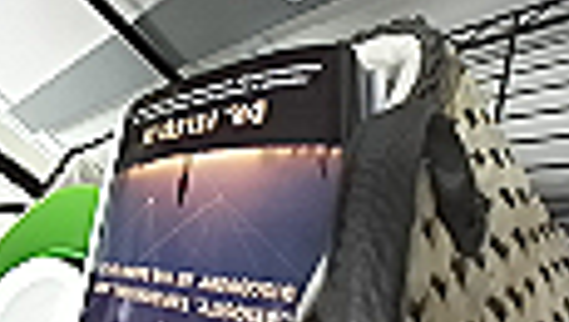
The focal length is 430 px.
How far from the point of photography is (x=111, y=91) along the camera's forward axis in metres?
0.974

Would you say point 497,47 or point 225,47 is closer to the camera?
point 497,47

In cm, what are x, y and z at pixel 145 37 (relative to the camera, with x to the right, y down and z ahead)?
(-26.1, -23.3, 78.1)

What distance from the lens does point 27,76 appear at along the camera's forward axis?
1.160 m

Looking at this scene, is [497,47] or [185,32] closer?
[497,47]

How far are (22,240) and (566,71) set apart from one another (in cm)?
65.6

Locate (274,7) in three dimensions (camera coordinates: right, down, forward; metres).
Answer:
(-0.015, -0.220, 0.609)

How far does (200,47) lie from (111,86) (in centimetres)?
32.3

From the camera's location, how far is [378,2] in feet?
1.936

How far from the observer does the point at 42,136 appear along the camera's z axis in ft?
4.630

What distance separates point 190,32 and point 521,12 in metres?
0.484

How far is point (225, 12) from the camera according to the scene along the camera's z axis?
65.5 cm

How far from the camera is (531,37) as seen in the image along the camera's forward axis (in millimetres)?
572

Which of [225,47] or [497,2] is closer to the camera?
[497,2]

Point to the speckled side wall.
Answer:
[482,260]

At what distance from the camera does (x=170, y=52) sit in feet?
2.593

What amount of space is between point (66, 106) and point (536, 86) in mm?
1082

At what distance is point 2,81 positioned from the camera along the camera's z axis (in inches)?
49.55
